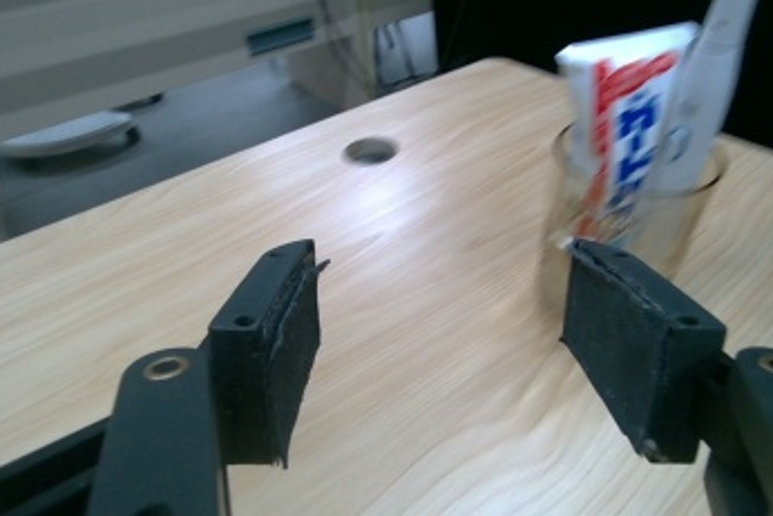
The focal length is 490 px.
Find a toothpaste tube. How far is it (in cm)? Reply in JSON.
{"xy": [622, 68], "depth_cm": 19.8}
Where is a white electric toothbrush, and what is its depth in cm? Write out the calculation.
Pixel: (707, 81)
Edge pixels: (681, 77), (732, 93)
Apparent size = sqrt((732 - 681)^2 + (93 - 77)^2) = 53 px
True size: about 2.2 cm
Distance from the camera = focal length * true size / apparent size = 490 * 2.2 / 53 = 20.3 cm
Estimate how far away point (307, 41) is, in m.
1.389
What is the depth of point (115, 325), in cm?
30.4
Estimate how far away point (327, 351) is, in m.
0.279
